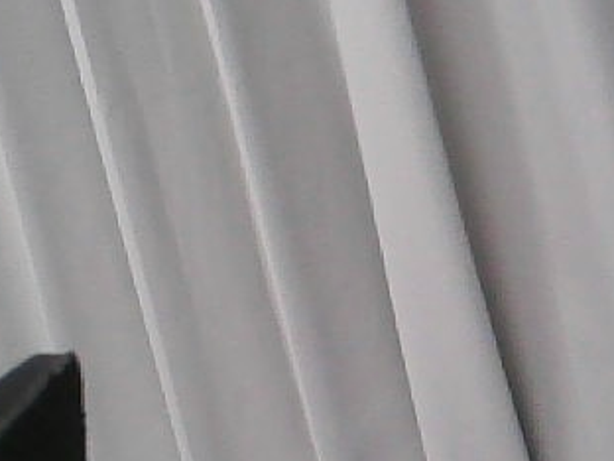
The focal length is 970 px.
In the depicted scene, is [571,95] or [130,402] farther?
[130,402]

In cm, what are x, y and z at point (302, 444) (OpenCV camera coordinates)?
(-0.4, 19.7, 91.3)

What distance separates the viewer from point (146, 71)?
2.855 ft

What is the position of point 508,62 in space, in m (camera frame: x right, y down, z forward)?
(0.159, -0.134, 0.755)

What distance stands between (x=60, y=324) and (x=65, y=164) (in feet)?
0.515

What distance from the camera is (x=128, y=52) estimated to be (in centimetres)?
86.9

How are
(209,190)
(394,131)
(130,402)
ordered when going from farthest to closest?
(130,402) > (209,190) > (394,131)

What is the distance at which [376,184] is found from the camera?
0.818m

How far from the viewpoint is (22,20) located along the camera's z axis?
0.898m

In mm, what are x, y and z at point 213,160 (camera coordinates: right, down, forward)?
(-83, -63, 873)

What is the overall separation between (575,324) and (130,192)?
1.340 ft

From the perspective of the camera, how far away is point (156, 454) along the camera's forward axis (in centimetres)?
97.2

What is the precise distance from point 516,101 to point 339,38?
6.11 inches

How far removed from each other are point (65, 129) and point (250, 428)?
0.327 m

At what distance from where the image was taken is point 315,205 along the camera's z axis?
85.1cm

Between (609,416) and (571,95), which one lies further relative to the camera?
(609,416)

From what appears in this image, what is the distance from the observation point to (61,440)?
4.33 inches

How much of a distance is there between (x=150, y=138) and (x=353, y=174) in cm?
18.8

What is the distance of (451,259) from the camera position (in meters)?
0.819

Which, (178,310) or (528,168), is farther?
(178,310)

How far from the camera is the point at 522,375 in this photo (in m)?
0.834

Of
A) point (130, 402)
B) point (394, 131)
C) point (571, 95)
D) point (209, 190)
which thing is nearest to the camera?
point (571, 95)

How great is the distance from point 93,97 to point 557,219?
1.384 ft
